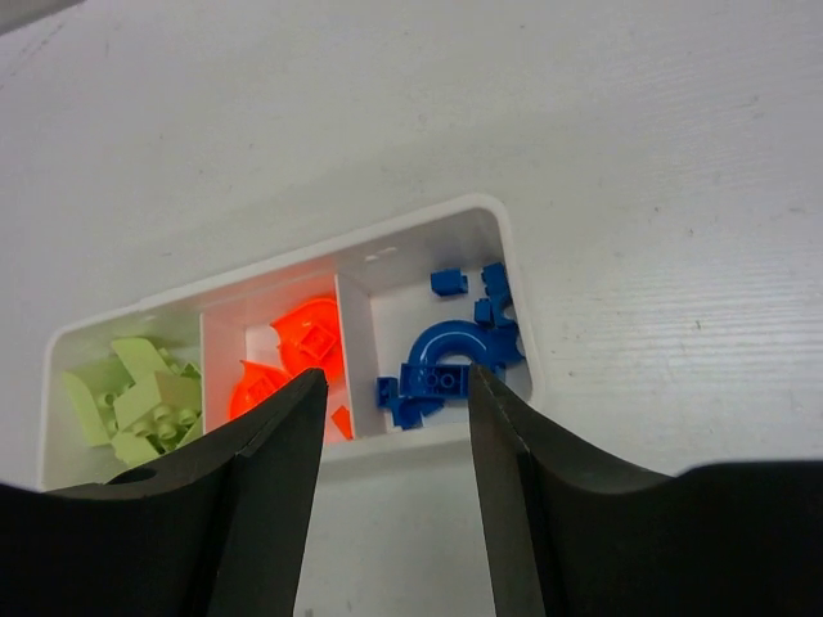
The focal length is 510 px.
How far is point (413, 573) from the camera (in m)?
0.249
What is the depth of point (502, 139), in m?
0.284
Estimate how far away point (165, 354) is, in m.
0.309
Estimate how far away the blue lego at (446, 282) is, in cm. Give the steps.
Physical size ≈ 1.9 cm
Opposite edges: (430, 284), (467, 280)
Size in the image = √((467 - 430)² + (284 - 280)²) = 37 px
Depth = focal length · physical size / size in the image = 510 · 1.9 / 37 = 26.2 cm
